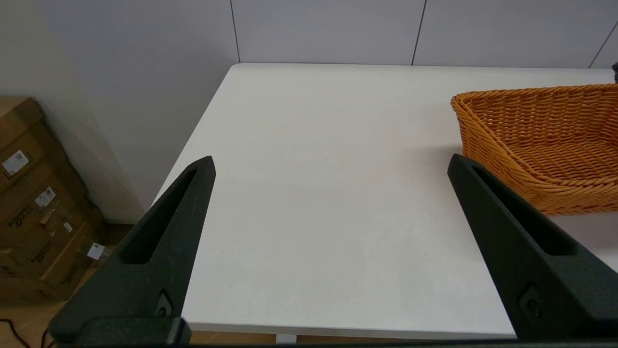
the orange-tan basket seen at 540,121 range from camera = 48 cm
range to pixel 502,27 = 68 cm
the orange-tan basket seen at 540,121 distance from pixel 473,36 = 31 cm
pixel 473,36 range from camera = 69 cm
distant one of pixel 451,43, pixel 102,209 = Pixel 102,209
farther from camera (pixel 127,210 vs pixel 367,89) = Pixel 127,210
